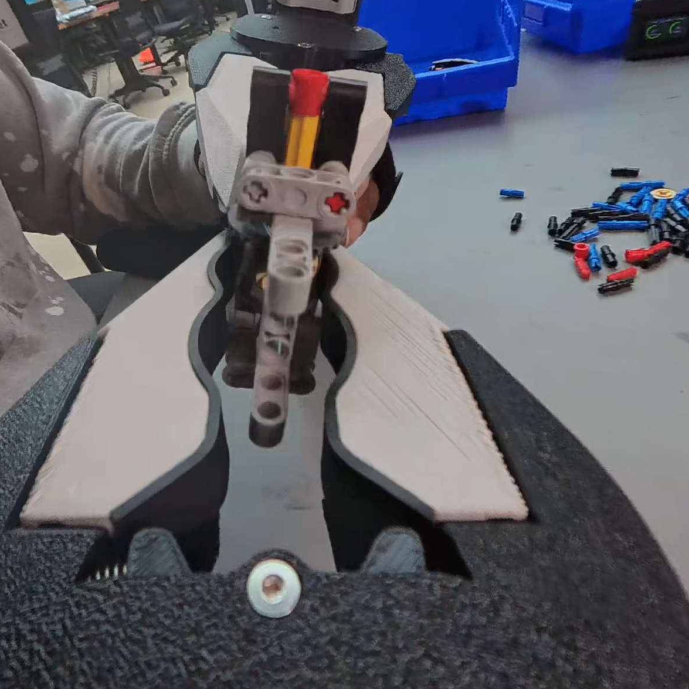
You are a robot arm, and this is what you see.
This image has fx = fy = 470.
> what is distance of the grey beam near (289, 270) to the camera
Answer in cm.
9.2cm
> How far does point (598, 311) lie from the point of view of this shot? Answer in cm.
26.0cm
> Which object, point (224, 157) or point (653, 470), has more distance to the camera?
point (653, 470)
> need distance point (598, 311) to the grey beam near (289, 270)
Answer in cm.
21.6cm
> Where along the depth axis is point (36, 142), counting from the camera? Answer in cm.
34.6cm
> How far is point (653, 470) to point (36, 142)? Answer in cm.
45.1cm
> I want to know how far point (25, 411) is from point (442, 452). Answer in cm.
6.6cm
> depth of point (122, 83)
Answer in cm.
433.9cm
